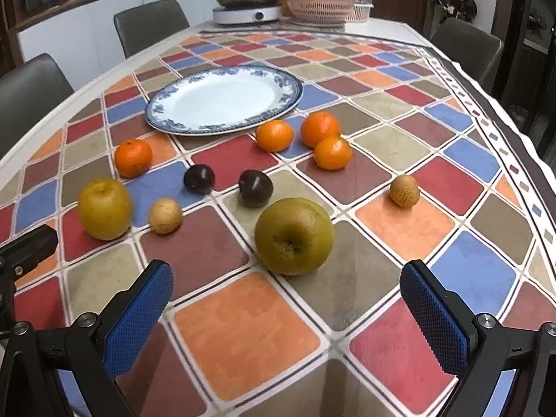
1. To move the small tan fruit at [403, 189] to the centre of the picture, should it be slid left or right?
left
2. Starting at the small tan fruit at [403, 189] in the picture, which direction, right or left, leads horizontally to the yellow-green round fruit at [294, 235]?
left
